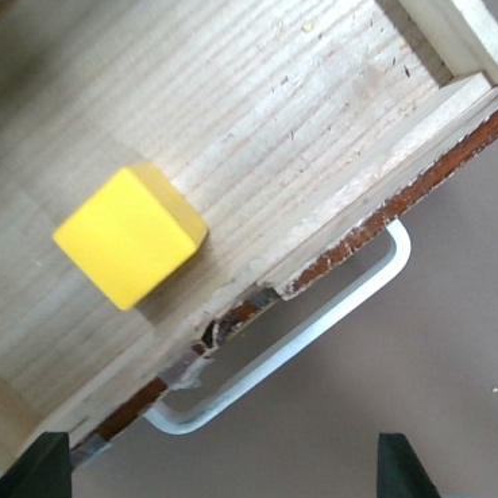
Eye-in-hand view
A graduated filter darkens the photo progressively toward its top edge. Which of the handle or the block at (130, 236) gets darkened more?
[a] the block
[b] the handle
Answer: a
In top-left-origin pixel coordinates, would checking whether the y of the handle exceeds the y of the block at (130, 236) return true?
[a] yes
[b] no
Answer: a
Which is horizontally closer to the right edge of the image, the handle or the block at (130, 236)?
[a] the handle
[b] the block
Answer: a
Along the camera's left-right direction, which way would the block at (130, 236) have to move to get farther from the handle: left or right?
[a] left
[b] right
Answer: a
